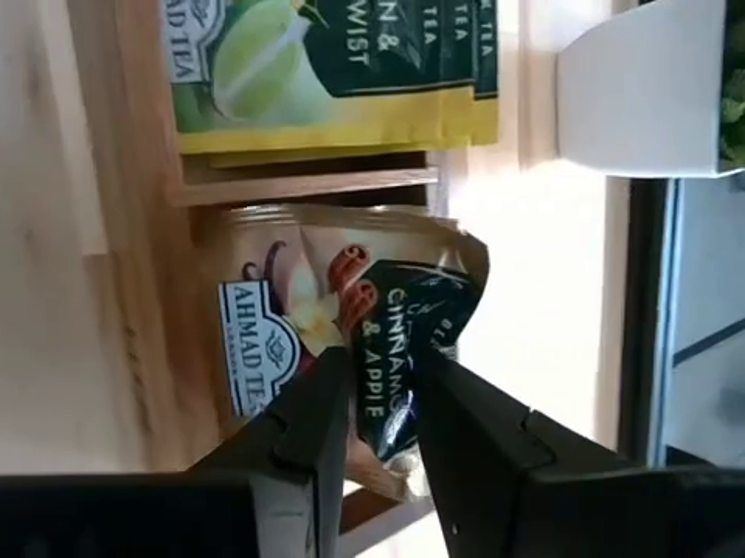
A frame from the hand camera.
Say the depth of the crumpled brown cinnamon-apple tea packet seen at (401, 335). [centimeters] 9.9cm
the move, not forward, that aims the claw at the crumpled brown cinnamon-apple tea packet seen at (401, 335) in centimeters? right by 0.1cm, then up by 1.0cm
